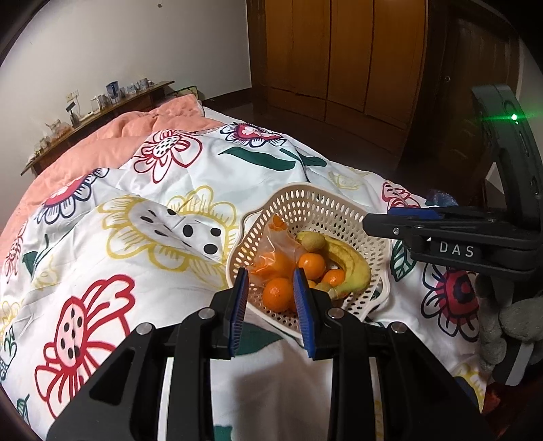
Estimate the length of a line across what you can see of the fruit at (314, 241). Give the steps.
True size ~ 3.2 cm
Opposite edges: (300, 241), (325, 241)
Apparent size = 325 - 300 = 25 px
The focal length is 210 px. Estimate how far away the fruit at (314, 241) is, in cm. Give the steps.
Distance from the camera = focal length * true size / apparent size = 210 * 3.2 / 25 = 26.9 cm
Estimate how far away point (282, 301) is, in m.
0.215
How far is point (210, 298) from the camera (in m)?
0.177
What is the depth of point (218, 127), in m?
0.619
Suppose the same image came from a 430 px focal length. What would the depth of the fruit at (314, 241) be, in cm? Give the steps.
Distance from the camera = focal length * true size / apparent size = 430 * 3.2 / 25 = 55.0 cm
